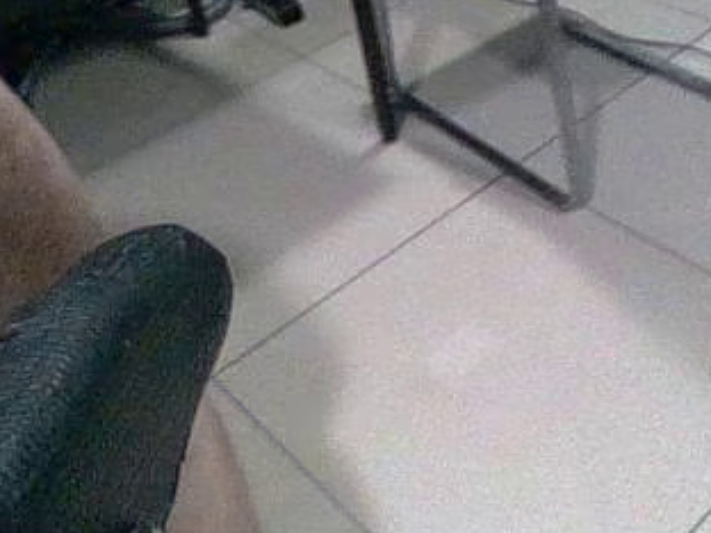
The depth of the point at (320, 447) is one hundred seven centimetres.
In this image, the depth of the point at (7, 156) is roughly sixty-one centimetres.
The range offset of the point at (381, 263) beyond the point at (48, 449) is one hundred twenty centimetres.
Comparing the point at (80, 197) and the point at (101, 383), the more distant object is the point at (80, 197).
